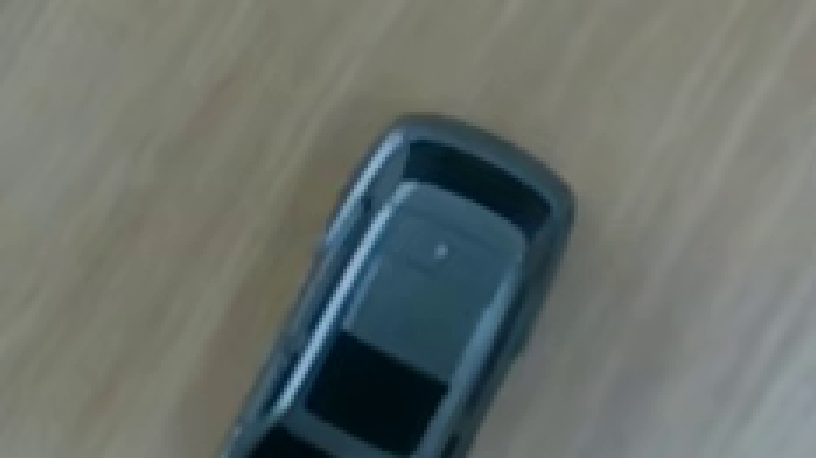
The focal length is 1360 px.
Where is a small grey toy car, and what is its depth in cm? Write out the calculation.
Pixel: (376, 389)
Edge pixels: (274, 345), (470, 440)
Size in pixels = √((470 - 274)² + (440 - 345)²) = 218 px
True size ≈ 2.5 cm
Depth = focal length × true size / size in pixels = 1360 × 2.5 / 218 = 15.6 cm
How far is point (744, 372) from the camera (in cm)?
17.5
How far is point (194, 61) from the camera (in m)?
0.168
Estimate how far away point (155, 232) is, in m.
0.170
